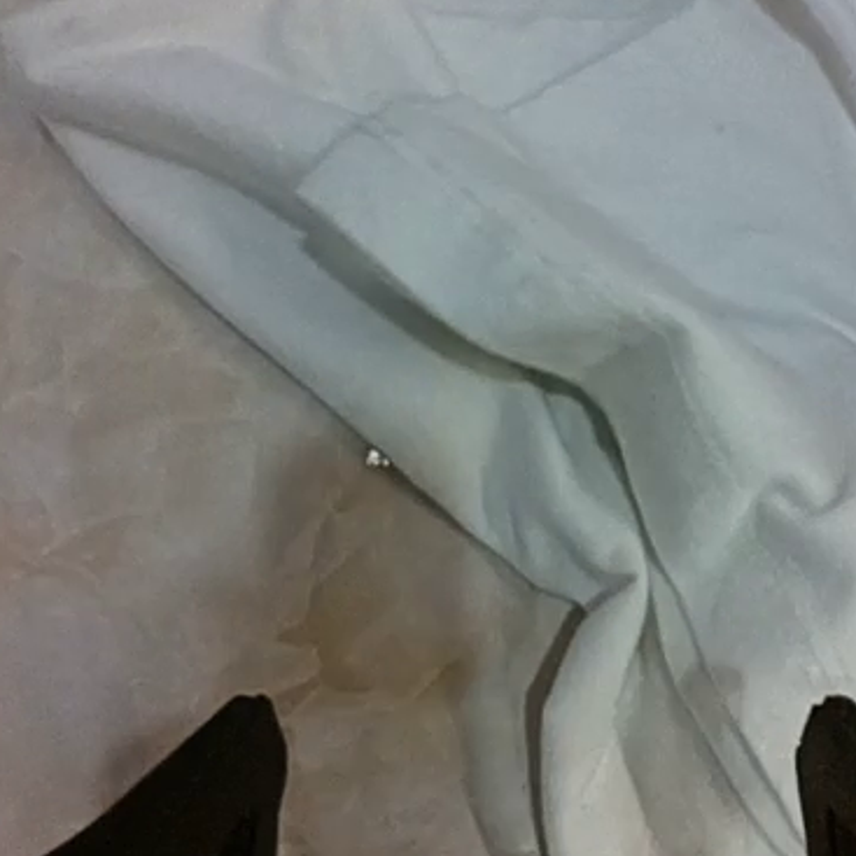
how much do i slide the jaws over and up or down so they're lined up on the white cloth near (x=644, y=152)
Measure in cm. Count right and down as positive.
2.3, -5.2
The white cloth: still ahead of the fingertips after they advance 20 centimetres in the direction they face?
No.
